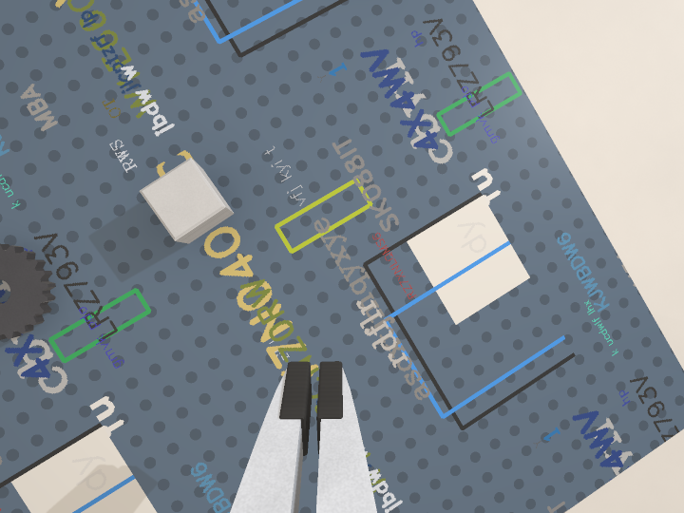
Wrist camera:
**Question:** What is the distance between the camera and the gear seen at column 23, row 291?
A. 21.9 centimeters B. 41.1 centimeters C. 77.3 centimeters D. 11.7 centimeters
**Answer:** A.

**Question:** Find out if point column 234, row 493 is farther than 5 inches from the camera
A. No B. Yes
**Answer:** B.

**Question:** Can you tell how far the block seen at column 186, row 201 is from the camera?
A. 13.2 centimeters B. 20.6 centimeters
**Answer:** B.

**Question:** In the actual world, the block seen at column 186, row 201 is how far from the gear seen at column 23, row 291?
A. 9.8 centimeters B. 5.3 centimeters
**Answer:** A.

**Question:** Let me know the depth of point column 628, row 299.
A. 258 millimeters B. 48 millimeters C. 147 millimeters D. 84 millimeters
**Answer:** A.

